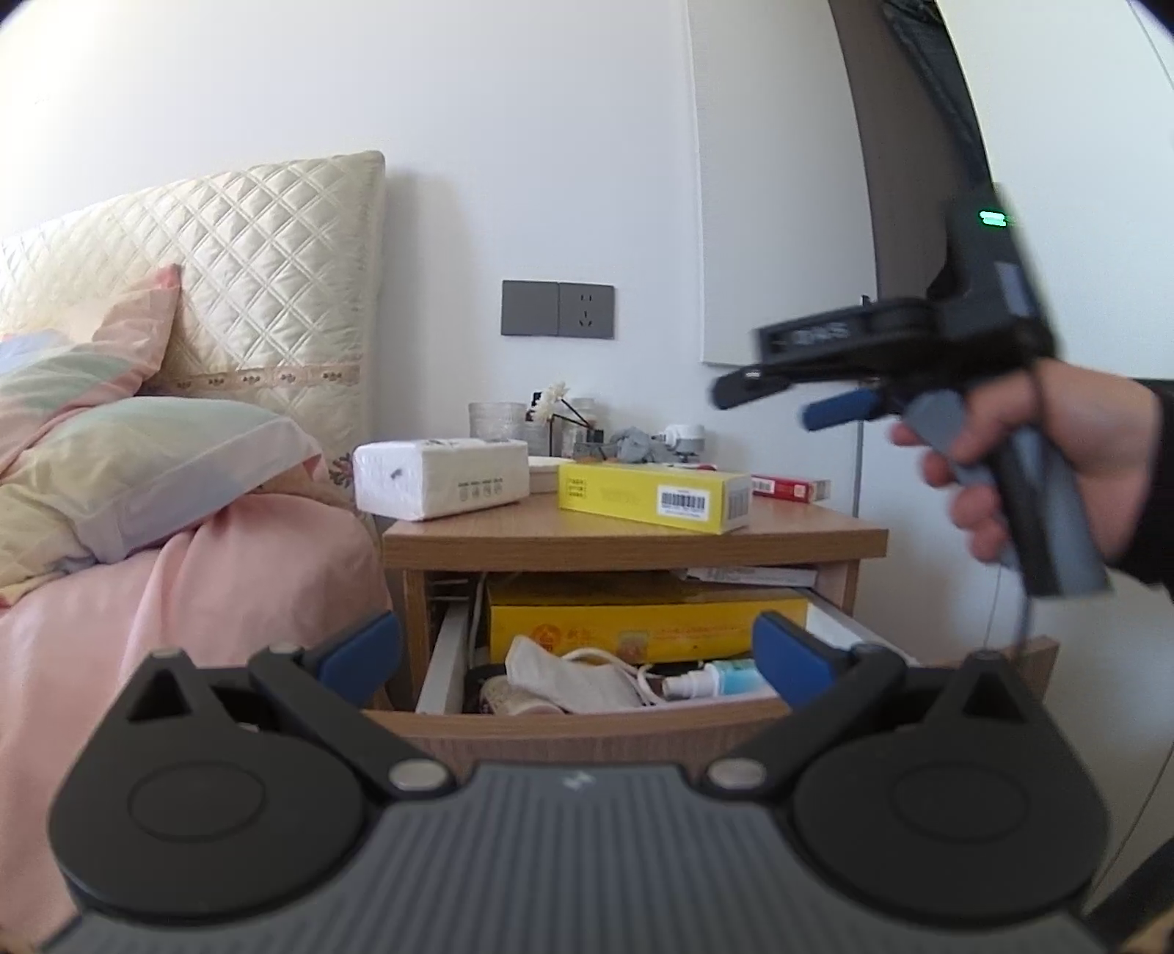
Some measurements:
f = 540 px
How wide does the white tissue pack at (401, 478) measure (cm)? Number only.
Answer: 5.8
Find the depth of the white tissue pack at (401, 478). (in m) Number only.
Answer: 0.402
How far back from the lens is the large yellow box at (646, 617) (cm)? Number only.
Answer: 40.8
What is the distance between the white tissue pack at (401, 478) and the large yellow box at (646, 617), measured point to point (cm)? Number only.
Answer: 21.6
